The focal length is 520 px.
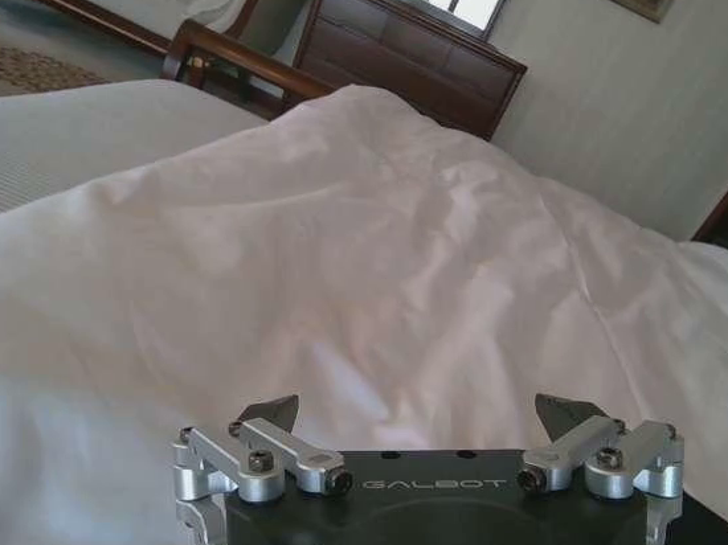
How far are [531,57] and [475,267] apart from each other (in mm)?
2978

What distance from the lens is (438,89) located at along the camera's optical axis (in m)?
2.788

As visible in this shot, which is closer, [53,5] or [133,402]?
[133,402]

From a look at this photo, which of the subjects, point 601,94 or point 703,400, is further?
point 601,94

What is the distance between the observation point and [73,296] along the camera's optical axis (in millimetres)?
244

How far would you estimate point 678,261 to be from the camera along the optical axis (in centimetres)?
115.3

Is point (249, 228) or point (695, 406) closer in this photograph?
point (249, 228)

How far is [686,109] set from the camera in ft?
10.106

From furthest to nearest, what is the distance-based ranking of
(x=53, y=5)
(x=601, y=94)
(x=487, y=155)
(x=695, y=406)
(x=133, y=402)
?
(x=601, y=94) > (x=53, y=5) > (x=487, y=155) > (x=695, y=406) > (x=133, y=402)

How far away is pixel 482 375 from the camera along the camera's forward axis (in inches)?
14.94

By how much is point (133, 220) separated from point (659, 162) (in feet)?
11.774

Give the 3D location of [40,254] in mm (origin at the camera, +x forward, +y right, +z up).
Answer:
(260, -157, 9)

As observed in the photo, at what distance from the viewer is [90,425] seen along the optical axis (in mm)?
200

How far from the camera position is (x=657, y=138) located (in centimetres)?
316.8

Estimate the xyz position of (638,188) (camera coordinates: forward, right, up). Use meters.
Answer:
(3.302, 1.783, 0.546)

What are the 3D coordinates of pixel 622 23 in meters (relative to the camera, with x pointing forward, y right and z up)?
(2.960, 1.496, 1.443)

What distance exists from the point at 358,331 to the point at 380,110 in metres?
0.903

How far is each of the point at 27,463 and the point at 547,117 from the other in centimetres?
345.1

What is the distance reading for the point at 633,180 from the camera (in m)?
3.288

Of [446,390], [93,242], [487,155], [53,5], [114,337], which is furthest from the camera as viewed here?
[53,5]

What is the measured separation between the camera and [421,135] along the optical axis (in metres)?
1.152

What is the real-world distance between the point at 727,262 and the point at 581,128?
209.0 centimetres

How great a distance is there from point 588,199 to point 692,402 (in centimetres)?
95.1
